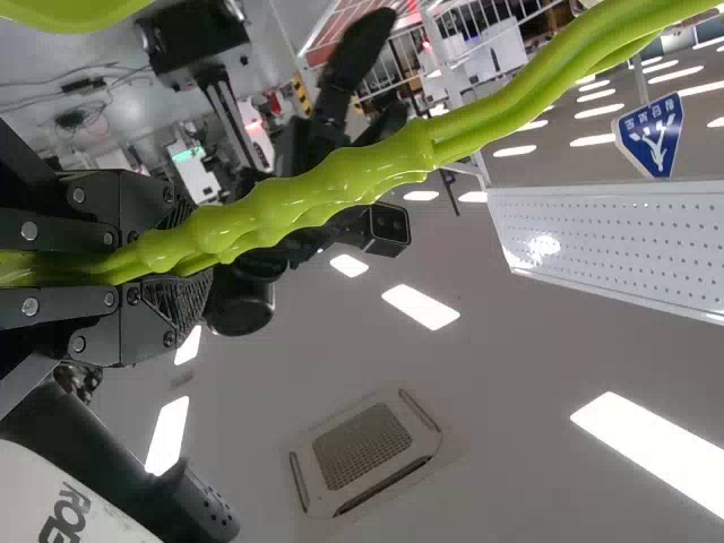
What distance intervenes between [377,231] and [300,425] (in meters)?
2.75

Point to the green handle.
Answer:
(307, 198)

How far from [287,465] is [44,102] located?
9.817 ft

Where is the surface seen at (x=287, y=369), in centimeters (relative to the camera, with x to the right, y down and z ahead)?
(-60.6, 84.4, 367.0)

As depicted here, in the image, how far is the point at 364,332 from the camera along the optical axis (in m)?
3.74

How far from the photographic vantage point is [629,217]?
59.1cm

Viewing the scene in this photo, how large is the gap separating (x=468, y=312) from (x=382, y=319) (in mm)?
779

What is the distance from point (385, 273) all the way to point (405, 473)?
265.7 cm

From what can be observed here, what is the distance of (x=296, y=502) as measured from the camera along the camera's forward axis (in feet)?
7.65

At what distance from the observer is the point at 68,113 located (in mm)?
3437

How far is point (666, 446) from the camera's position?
1.83m

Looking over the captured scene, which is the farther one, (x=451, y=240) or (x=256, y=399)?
(x=451, y=240)

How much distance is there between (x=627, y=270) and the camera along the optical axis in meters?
0.64

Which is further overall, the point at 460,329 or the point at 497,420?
the point at 460,329

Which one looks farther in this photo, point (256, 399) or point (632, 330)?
point (256, 399)

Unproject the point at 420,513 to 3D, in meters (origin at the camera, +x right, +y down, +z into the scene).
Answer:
(0.266, 1.110, 1.992)

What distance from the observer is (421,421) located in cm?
252.8

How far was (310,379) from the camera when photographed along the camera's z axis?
133.99 inches
